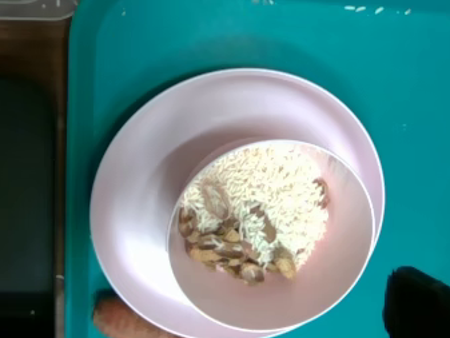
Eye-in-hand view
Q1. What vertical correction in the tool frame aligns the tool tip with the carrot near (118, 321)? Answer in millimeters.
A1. 163 millimeters down.

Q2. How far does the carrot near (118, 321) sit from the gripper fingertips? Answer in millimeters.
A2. ~210 millimeters.

